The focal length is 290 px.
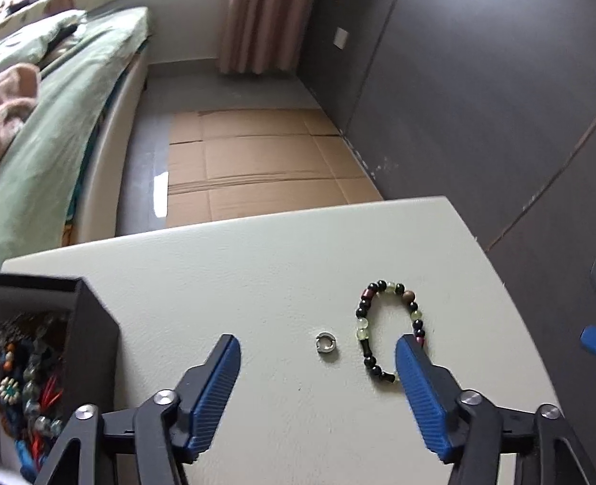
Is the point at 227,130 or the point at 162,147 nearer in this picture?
the point at 162,147

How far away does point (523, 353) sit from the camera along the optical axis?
18.6 cm

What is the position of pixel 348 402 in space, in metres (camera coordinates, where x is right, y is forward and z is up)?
(0.029, 0.154, -0.095)

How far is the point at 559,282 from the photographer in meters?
0.403

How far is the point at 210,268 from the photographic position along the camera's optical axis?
0.633 ft

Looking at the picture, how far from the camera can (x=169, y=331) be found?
0.161 metres

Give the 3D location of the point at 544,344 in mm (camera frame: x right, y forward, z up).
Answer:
(524, 431, -208)

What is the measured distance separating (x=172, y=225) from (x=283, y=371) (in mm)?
687

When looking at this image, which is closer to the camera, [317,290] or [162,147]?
[317,290]

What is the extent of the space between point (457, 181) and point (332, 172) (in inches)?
17.75

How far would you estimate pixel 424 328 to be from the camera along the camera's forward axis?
19.2 centimetres

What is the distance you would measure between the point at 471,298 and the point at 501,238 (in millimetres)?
453

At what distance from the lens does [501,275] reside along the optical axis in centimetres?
54.9

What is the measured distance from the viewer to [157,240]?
19.8 centimetres

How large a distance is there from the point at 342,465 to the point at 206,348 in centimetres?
10.5

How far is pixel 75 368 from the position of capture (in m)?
0.091

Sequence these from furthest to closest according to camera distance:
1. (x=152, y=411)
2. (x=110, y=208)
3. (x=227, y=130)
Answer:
1. (x=227, y=130)
2. (x=110, y=208)
3. (x=152, y=411)

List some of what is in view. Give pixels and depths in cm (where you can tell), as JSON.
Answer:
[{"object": "small silver ring", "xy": [326, 343]}, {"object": "dark wall", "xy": [504, 98], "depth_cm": 46.2}, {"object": "open black box", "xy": [95, 327], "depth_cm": 11.9}, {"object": "white table", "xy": [266, 260], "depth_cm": 20.5}, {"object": "bed", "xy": [43, 160]}]
